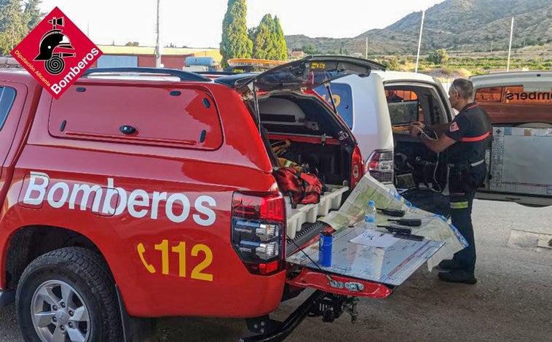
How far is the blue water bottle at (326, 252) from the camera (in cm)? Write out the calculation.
Edges: (326, 232), (324, 267)
Actual size ≈ 20.2 cm
Size in pixels = √((326 − 324)² + (267 − 232)²) = 35 px
Focal length ≈ 550 px
Depth = focal length × actual size ÷ size in pixels = 550 × 20.2 ÷ 35 = 317.4 cm
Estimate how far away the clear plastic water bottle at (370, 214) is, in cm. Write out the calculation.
Edges: (371, 200), (369, 228)
Actual size ≈ 21.4 cm
Size in pixels = √((371 − 369)² + (228 − 200)²) = 28 px
Depth = focal length × actual size ÷ size in pixels = 550 × 21.4 ÷ 28 = 420.4 cm
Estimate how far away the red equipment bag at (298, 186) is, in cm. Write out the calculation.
Edges: (273, 174), (322, 190)
Actual size ≈ 33.8 cm
Size in pixels = √((322 − 273)² + (190 − 174)²) = 52 px
Depth = focal length × actual size ÷ size in pixels = 550 × 33.8 ÷ 52 = 357.5 cm
